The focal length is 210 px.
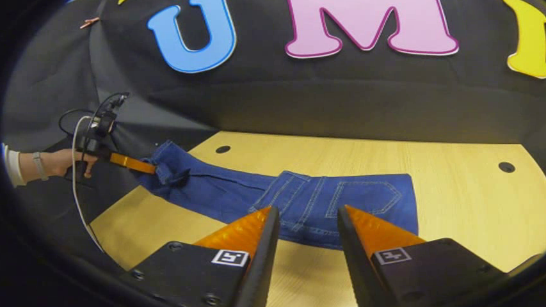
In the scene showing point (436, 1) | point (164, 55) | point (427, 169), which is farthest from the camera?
point (164, 55)

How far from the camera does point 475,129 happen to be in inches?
13.49

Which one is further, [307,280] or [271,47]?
[271,47]

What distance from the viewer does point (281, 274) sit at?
27.4 cm

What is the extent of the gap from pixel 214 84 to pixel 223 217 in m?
0.417

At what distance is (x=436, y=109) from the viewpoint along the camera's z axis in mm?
362

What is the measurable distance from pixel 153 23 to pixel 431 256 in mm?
780

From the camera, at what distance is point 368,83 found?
15.37 inches

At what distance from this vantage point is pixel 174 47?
1.594ft

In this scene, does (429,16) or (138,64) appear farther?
(138,64)

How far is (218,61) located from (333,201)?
47.2 cm

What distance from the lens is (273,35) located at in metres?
0.378

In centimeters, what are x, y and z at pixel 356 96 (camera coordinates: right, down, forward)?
(19.5, -15.1, 43.1)

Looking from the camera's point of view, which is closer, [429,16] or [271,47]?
[429,16]

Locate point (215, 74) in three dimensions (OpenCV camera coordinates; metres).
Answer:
(-0.171, -0.246, 0.523)

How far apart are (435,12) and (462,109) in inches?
10.86

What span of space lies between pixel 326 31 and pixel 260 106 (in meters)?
0.310

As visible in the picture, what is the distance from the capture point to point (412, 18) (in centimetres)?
23.1

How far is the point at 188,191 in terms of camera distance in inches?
19.06

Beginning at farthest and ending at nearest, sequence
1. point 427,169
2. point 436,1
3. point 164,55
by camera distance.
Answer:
1. point 164,55
2. point 427,169
3. point 436,1

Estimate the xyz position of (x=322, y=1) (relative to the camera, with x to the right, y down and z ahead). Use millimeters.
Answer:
(83, -329, 280)

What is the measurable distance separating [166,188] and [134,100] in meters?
0.517

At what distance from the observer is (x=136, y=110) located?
73.3 cm
